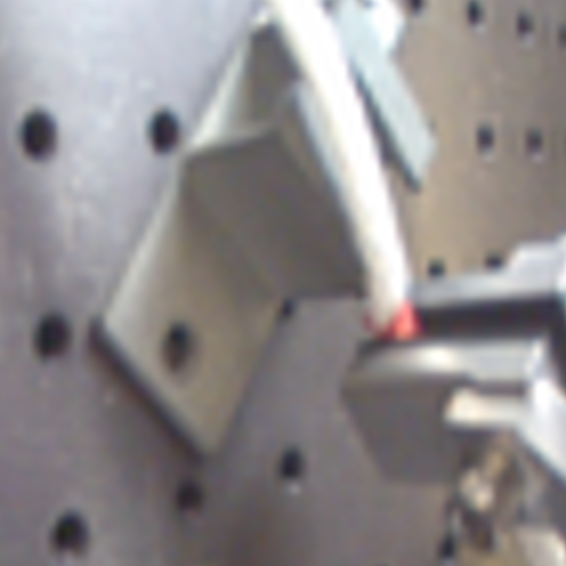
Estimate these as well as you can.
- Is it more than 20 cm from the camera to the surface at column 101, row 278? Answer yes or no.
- no
